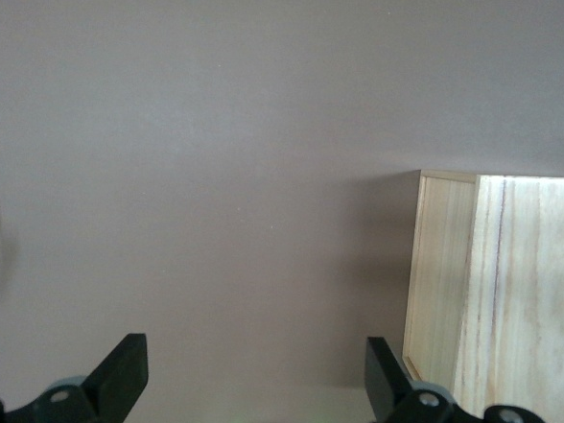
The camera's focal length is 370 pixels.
Input: Need the farther of the surface at (222, 204) and the surface at (550, 288) from the camera. Reply in plain English.
Output: Of the two, the surface at (222, 204) and the surface at (550, 288), the farther is the surface at (222, 204).
Input: i need the depth for the surface at (448, 340)
Measure in cm. Reply in plain English.
Output: The depth of the surface at (448, 340) is 47.9 cm.
Input: How far off is the surface at (317, 229) from whoever took this picture in cm? Reply in plain English.
Output: Measured from the camera, the surface at (317, 229) is 64.7 cm away.
Input: Tell me how far into the scene the surface at (141, 123) sits, measured from the camera. Measure in cm. Reply in plain English.
Output: From the lens, the surface at (141, 123) is about 63.6 cm away.
Input: How far away from the viewer does the surface at (214, 257) sit in cm? Reply in plain English.
Output: From where the picture was taken, the surface at (214, 257) is about 66.1 cm away.
Input: What depth would a depth sensor at the camera report for the surface at (240, 83) in cm? Reply in plain English.
Output: From where the picture was taken, the surface at (240, 83) is about 62.2 cm away.
Input: Between the surface at (317, 229) and the surface at (550, 288), how far is it in cm? Reply in plain English.
Output: The real-world distance between the surface at (550, 288) and the surface at (317, 229) is approximately 33.7 cm.
